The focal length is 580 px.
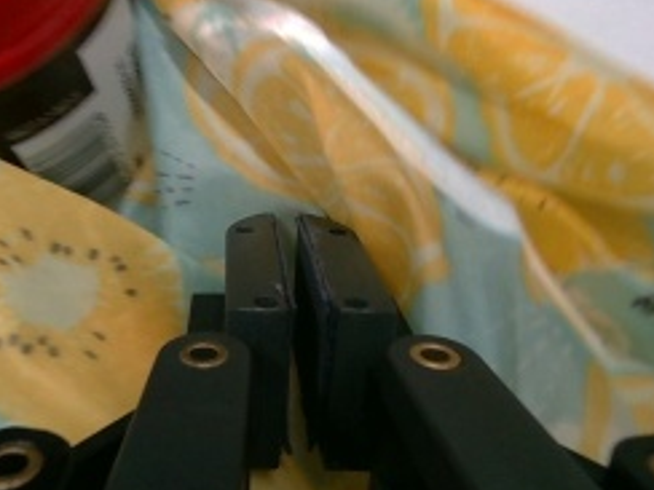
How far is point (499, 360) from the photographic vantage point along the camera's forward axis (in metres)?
0.092

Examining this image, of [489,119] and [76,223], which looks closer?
[76,223]

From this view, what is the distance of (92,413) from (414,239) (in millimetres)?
54

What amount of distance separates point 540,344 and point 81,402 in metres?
0.069

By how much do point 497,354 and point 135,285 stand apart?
56 mm

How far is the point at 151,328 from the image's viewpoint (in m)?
0.086

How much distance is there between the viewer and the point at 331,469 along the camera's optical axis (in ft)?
0.259

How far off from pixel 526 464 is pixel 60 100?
0.095 metres

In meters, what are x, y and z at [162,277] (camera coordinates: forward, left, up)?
(0.089, 0.026, -0.005)

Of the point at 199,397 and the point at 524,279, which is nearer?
the point at 199,397

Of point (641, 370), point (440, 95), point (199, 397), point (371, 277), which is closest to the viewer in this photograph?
point (199, 397)

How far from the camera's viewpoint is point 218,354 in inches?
2.72

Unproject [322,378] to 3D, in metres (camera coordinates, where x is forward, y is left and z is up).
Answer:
(0.077, 0.001, -0.018)

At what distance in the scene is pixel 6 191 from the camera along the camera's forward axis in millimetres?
84

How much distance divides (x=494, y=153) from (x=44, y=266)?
0.292ft

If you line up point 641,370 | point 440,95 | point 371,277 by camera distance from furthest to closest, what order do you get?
point 440,95
point 641,370
point 371,277

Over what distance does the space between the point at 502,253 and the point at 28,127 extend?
81 mm

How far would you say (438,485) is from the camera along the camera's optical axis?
0.058 m

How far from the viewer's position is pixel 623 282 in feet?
0.366

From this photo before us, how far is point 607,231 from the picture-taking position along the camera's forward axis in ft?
0.377

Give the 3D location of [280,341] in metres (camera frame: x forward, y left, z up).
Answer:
(0.076, 0.006, -0.013)

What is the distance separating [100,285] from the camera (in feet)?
0.281

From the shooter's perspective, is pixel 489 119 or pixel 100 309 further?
pixel 489 119
